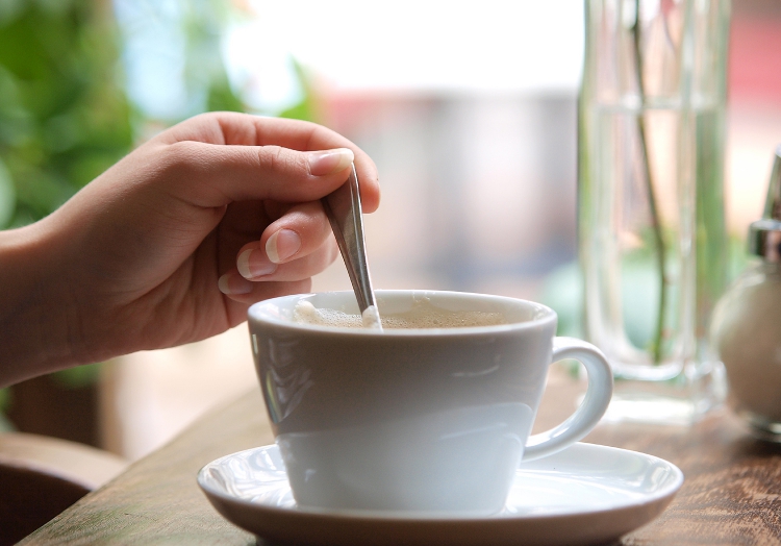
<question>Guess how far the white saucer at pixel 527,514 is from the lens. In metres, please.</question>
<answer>Around 0.346 metres.</answer>
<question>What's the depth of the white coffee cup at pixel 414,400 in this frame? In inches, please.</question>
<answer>Close to 14.2 inches.</answer>
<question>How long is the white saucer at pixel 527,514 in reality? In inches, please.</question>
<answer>Best guess, 5.4 inches.</answer>
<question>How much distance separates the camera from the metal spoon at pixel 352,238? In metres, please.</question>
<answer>It's 0.460 metres away.</answer>
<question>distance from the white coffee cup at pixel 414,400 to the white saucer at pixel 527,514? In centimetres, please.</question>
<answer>Roughly 4.6 centimetres in a straight line.</answer>
